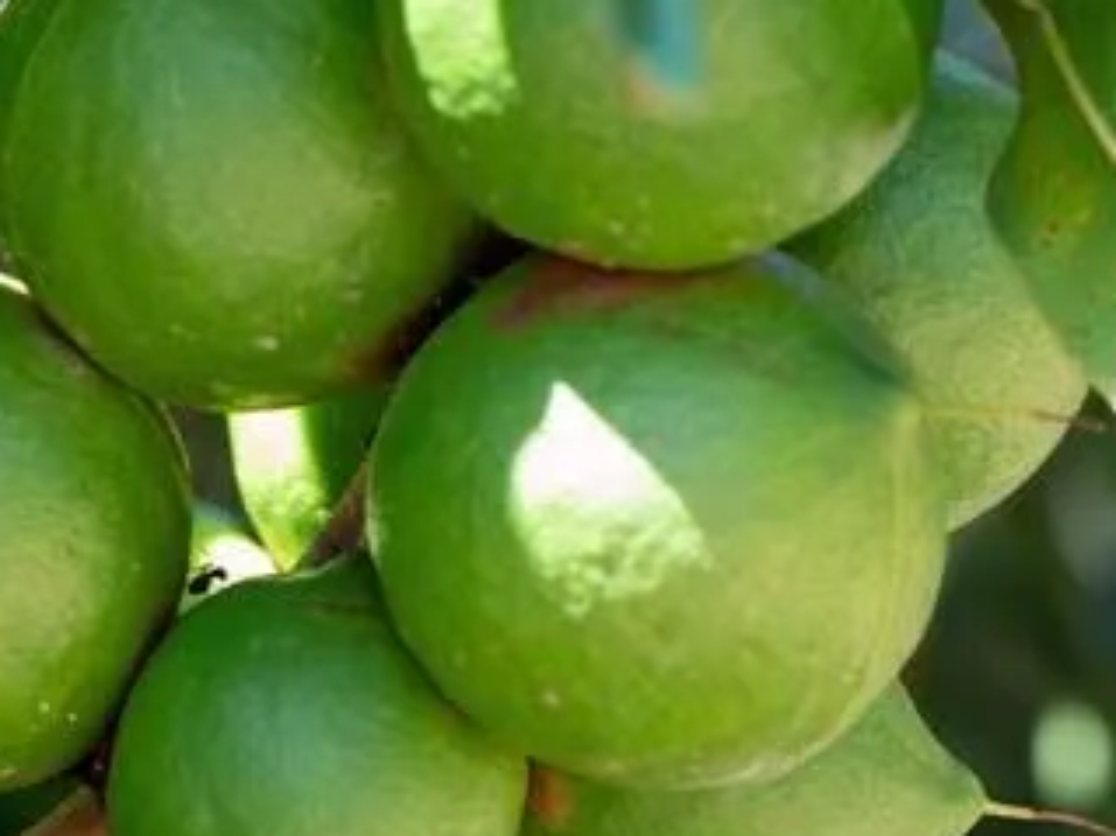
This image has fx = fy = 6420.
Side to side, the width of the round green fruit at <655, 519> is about 0.032 meters.
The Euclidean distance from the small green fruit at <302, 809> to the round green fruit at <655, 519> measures 0.026 meters.
